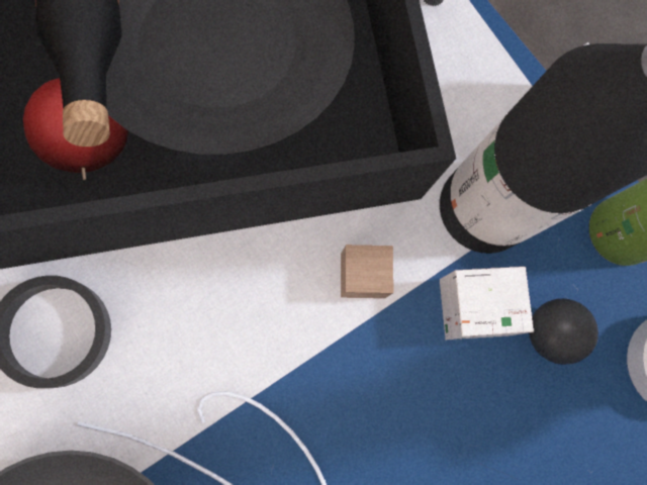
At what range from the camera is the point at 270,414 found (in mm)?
578

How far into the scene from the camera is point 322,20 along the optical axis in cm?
57.5

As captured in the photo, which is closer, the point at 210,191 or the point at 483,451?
the point at 210,191

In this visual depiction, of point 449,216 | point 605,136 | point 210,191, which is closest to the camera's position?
point 605,136

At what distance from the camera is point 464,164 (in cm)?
56.4

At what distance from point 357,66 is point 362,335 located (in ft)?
0.835

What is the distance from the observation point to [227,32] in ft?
1.882

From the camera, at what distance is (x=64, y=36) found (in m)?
0.477

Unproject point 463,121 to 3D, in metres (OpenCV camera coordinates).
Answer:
(0.133, -0.115, 0.649)

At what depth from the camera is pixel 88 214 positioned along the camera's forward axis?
482mm

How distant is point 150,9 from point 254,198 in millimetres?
198

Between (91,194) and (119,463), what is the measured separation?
232 millimetres

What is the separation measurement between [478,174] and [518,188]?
0.182ft

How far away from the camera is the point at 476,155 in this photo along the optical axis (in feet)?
1.724

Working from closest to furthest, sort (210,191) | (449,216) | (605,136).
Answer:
(605,136) → (210,191) → (449,216)

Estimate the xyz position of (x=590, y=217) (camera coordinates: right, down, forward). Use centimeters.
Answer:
(24.9, -2.3, 63.6)

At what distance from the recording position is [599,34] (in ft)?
3.166

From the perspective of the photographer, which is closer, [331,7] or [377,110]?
[331,7]

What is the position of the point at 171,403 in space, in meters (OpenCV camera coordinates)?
(-0.129, 0.136, 0.576)

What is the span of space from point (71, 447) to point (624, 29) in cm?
84.5

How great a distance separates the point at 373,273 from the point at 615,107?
25.6cm

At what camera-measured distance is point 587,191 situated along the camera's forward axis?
42.0 centimetres

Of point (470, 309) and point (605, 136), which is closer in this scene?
point (605, 136)
